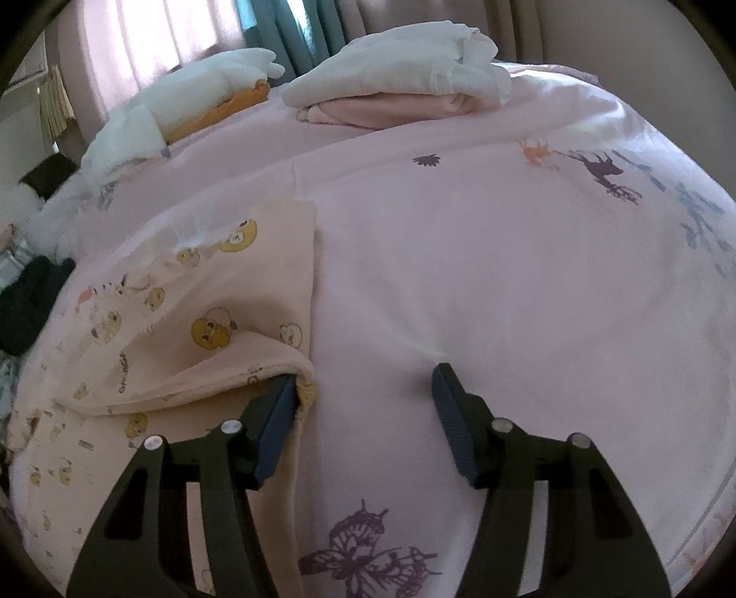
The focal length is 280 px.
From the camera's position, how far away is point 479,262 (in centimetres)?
13.9

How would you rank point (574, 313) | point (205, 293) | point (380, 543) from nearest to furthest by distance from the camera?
point (380, 543) → point (574, 313) → point (205, 293)

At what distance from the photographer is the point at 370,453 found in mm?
90

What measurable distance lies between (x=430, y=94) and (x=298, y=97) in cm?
18.2

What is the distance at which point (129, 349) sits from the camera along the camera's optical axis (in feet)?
0.417

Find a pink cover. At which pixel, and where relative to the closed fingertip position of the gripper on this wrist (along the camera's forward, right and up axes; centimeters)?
[460,285], offset (0.2, 4.3, 4.4)

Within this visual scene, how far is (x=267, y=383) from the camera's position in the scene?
111 mm

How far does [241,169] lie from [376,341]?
0.329 metres

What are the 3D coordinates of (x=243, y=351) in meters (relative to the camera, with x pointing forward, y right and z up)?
(0.114, -0.055, -0.022)

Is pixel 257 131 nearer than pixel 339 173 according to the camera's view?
No

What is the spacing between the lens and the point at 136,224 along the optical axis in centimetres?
35.8

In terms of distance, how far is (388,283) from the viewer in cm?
14.2

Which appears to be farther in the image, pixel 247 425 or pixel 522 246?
pixel 522 246

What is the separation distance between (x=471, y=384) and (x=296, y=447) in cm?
7.0

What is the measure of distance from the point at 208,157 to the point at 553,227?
0.443 metres

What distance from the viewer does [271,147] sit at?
316mm

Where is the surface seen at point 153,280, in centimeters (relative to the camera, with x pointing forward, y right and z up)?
(19.1, -18.6, 1.8)

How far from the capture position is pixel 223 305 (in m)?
0.127
